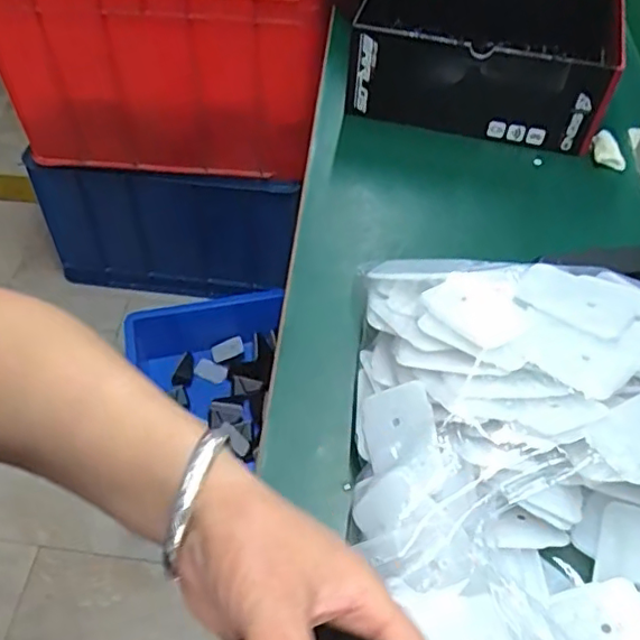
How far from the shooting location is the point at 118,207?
1.228 m

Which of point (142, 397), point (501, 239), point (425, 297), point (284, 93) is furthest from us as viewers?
point (284, 93)

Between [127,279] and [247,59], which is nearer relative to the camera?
[247,59]

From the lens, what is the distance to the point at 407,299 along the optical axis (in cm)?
42.7

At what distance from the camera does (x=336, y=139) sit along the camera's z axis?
604 mm

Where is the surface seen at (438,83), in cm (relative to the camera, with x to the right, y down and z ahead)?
(10.5, -21.0, 57.6)

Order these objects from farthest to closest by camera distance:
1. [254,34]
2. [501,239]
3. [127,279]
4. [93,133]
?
[127,279] → [93,133] → [254,34] → [501,239]

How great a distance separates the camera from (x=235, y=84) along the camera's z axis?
1.052 metres

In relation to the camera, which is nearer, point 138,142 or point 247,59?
point 247,59

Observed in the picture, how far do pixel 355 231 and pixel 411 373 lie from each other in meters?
0.181

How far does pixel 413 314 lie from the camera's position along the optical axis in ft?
1.360

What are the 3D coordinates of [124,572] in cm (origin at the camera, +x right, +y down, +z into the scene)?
(-33.3, 43.1, 103.4)

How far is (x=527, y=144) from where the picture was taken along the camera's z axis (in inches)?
23.69

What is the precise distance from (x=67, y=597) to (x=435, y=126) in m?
0.931

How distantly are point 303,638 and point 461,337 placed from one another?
0.755ft

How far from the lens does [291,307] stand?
48.1 cm

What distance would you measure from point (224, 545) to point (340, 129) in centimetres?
47.0

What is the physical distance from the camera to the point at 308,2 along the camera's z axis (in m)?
0.882

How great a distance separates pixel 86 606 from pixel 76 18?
923mm

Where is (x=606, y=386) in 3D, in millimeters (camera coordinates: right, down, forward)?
(165, 38, 370)

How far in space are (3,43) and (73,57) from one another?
4.03 inches

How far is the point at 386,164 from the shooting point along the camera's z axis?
1.951 ft

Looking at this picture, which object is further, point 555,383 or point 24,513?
point 24,513
